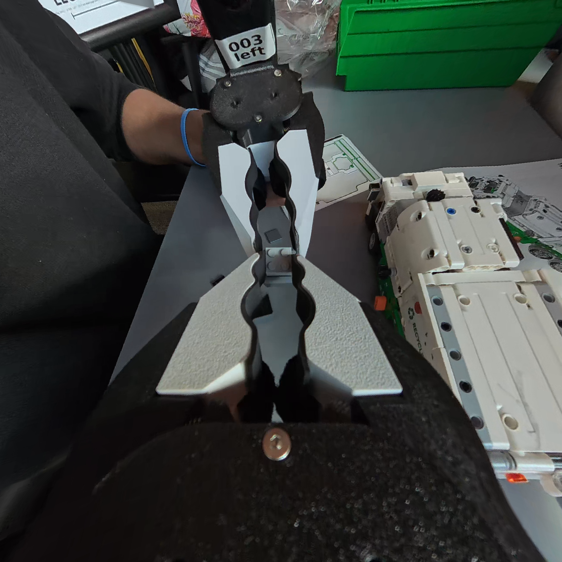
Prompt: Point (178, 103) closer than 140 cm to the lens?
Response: Yep

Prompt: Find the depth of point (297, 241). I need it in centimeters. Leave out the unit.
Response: 16.6

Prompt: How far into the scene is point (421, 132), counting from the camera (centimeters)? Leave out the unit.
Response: 35.2

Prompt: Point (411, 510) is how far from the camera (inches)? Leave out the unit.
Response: 1.6

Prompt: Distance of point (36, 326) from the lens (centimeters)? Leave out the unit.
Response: 18.8

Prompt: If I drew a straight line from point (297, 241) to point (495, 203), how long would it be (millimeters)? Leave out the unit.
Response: 143

